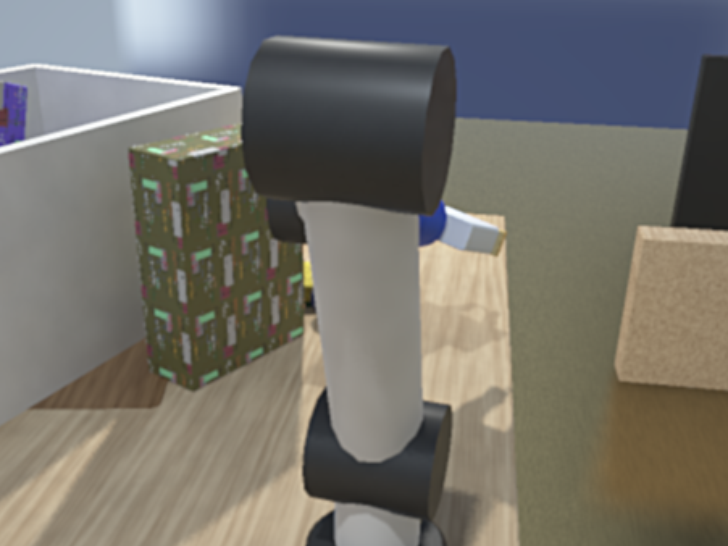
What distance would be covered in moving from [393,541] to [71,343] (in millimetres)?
397

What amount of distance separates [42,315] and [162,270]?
0.108 m

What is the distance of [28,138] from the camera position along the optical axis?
1037 millimetres

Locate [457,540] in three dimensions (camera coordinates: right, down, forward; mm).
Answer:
(65, 185, 572)

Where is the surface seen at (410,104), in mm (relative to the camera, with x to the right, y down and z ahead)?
(17, -63, 317)

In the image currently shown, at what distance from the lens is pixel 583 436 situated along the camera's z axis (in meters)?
1.950

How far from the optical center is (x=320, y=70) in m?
0.329

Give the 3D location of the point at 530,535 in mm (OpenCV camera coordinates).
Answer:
(325, 513, 1619)

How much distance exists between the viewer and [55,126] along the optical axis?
104.7 centimetres

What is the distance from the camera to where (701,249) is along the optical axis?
204.1 centimetres

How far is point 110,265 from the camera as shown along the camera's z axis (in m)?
0.782

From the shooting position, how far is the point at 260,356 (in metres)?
0.813

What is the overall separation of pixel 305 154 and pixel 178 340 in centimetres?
44.3

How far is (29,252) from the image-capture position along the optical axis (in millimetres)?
690

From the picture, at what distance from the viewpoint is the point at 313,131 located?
12.89 inches
